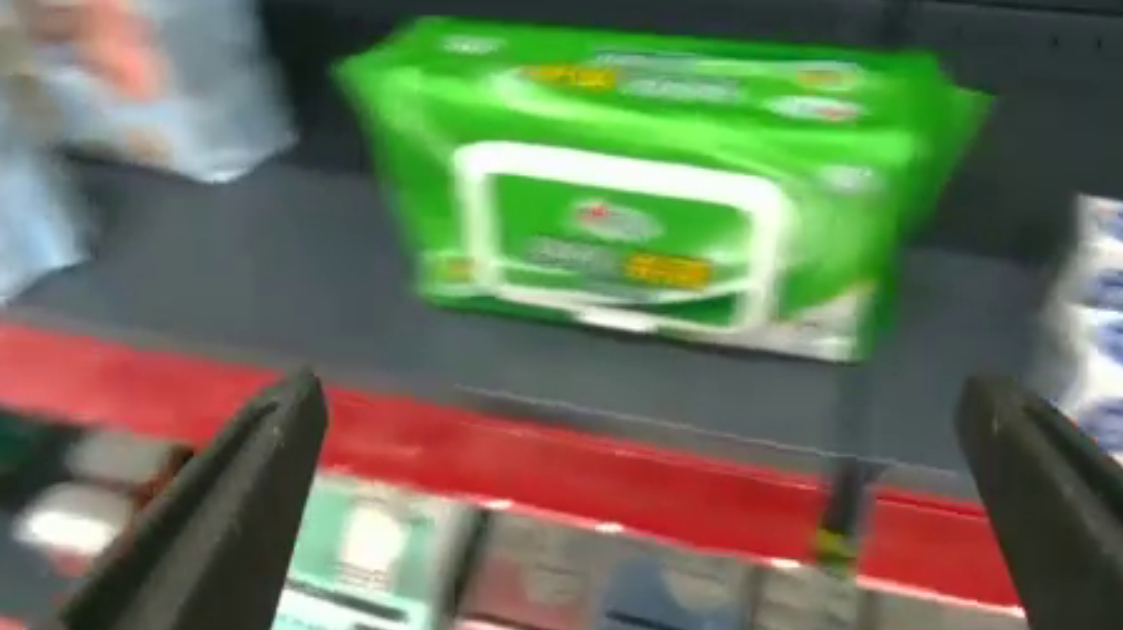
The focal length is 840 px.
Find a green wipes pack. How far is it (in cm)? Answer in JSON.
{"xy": [672, 186], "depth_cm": 27.8}
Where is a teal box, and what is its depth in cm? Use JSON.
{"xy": [383, 538], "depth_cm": 68.9}
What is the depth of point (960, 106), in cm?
27.4
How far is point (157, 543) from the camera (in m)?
0.09
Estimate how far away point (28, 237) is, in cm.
37.5
